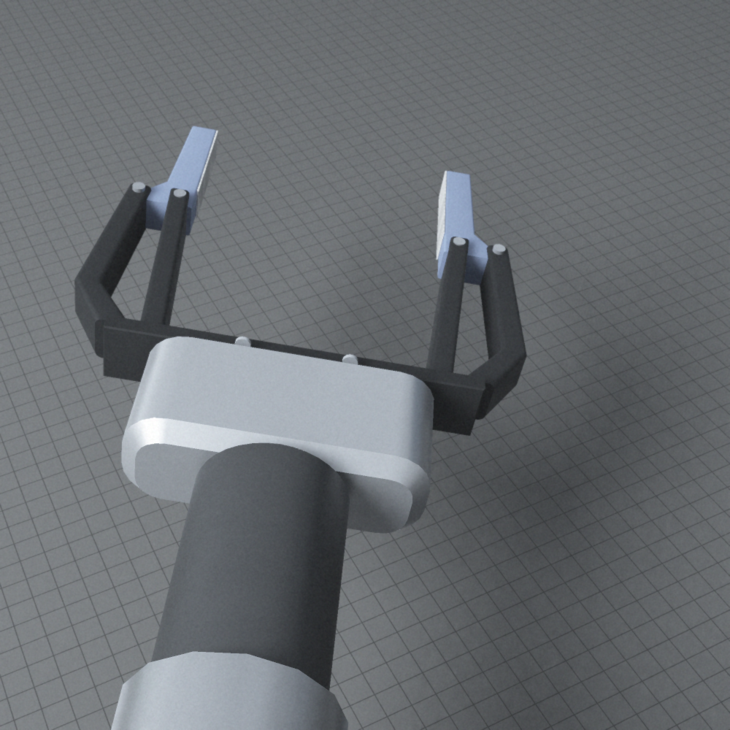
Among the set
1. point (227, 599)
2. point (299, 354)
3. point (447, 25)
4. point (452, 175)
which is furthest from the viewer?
point (447, 25)

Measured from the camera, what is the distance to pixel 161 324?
361 mm

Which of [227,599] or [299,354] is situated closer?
[227,599]

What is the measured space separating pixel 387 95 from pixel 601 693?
1.369ft

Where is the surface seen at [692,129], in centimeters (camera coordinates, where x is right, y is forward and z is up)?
(19.0, 66.5, 13.7)

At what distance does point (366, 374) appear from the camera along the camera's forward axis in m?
0.349

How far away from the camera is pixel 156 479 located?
1.095 ft

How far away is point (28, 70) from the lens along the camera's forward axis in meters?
0.726

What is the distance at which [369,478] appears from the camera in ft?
1.071

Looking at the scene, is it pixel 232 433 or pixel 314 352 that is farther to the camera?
pixel 314 352

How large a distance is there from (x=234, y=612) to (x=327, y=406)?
81mm

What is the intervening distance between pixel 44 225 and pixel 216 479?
1.094 feet

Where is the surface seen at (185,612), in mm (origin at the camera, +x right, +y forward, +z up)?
(-44, 279, -60)

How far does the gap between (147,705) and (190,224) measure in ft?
0.688

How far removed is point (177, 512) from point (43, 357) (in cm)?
11.8

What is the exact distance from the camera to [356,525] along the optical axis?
1.118ft

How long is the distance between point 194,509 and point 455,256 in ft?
0.500

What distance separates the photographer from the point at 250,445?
315 mm

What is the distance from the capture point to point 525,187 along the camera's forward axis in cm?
62.2

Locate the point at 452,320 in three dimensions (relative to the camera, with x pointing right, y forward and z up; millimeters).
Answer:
(30, 387, 15)

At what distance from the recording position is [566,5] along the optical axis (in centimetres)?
78.7

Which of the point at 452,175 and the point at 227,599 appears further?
the point at 452,175

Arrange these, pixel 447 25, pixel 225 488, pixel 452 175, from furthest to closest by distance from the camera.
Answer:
1. pixel 447 25
2. pixel 452 175
3. pixel 225 488
